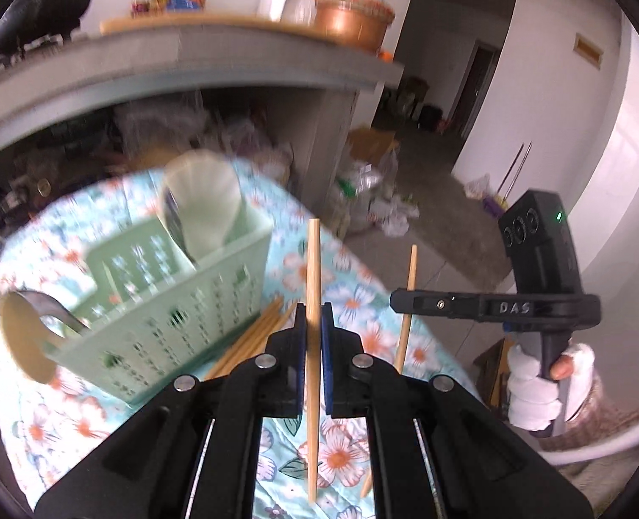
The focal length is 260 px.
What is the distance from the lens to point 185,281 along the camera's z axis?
14.8 cm

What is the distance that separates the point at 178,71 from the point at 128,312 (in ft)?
1.219

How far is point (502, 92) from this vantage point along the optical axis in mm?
1614

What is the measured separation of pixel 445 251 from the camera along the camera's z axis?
1.365m

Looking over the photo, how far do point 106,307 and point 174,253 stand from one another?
0.267 ft

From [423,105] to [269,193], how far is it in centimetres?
461.5

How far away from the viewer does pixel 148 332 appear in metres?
0.144

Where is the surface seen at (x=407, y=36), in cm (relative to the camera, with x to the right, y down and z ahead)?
(163.6, -398.5, 318.3)

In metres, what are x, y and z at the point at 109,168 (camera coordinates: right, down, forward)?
(-0.511, -0.215, 0.449)

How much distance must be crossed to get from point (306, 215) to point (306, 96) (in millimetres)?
411

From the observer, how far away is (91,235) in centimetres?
25.9

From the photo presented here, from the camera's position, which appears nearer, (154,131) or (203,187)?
(203,187)

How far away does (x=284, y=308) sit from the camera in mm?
302

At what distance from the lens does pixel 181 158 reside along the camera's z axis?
0.578 m

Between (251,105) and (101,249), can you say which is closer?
(101,249)

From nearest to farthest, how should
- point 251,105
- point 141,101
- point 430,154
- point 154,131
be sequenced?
point 141,101 → point 154,131 → point 251,105 → point 430,154

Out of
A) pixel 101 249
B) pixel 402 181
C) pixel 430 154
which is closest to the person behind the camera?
pixel 101 249

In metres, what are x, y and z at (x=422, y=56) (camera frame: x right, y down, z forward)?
(1.853, -3.523, 3.273)

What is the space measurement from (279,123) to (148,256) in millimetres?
691

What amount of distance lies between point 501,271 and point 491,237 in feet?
1.316

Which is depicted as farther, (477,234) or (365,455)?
(477,234)

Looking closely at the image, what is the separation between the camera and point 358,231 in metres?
1.275

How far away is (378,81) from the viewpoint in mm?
566
